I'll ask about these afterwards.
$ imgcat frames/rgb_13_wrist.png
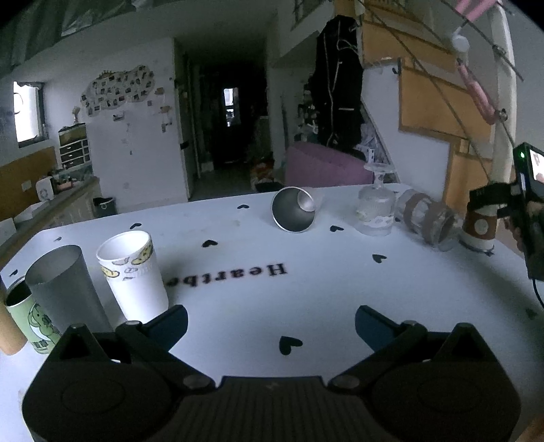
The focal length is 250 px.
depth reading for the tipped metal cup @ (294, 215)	47 cm
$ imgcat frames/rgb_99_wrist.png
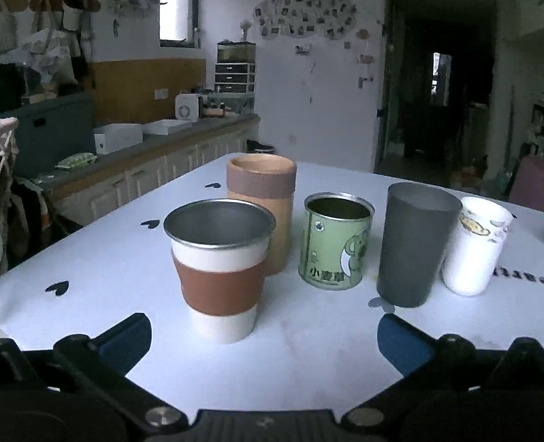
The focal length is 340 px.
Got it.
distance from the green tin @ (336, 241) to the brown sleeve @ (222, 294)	13 cm
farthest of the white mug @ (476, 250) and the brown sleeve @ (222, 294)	the white mug
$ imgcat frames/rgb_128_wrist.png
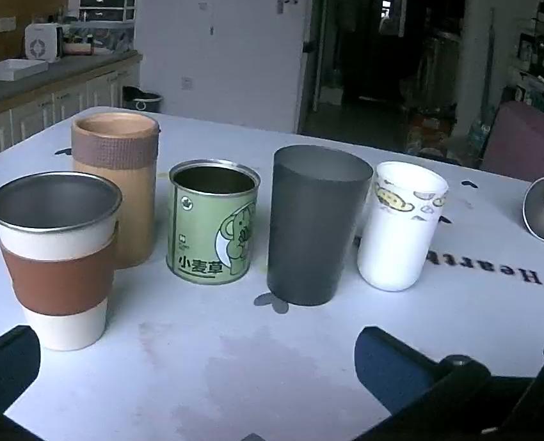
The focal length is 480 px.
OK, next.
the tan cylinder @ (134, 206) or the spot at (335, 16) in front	the tan cylinder @ (134, 206)
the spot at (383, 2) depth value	405 cm
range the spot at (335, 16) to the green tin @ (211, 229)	416 cm
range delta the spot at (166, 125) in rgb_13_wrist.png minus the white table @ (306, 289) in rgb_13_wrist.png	204 cm
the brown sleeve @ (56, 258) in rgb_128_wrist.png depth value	25 cm
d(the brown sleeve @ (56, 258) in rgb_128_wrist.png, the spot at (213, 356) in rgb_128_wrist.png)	13 cm
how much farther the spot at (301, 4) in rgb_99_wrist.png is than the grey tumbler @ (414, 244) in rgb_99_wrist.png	229 cm
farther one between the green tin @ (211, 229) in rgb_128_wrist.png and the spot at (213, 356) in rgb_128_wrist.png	the green tin @ (211, 229) in rgb_128_wrist.png
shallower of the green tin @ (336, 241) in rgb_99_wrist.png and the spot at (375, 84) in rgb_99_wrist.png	the green tin @ (336, 241) in rgb_99_wrist.png
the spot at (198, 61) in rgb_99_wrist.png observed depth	299 cm
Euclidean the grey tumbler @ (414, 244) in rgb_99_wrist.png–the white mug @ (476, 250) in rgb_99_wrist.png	8 cm
